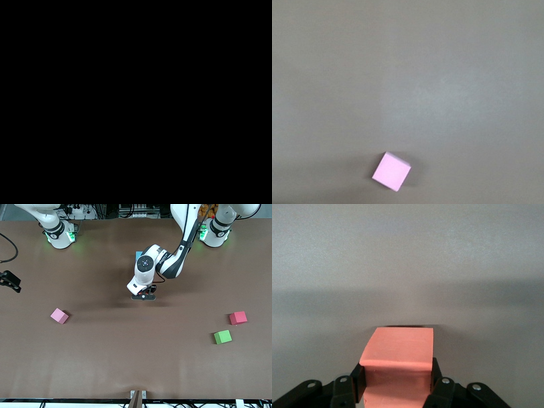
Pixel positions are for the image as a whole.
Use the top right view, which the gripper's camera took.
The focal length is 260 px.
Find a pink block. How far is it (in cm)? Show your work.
Pixel: (391, 170)
Edges: (378, 164), (405, 179)
Apparent span = √((405 - 378)² + (179 - 164)²) = 31 px
Real span ≈ 6.4 cm
Distance from the camera = focal length × real span / apparent span = 260 × 6.4 / 31 = 53.7 cm
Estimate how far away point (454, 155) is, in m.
0.615
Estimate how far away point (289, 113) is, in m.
0.606
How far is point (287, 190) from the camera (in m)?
0.611
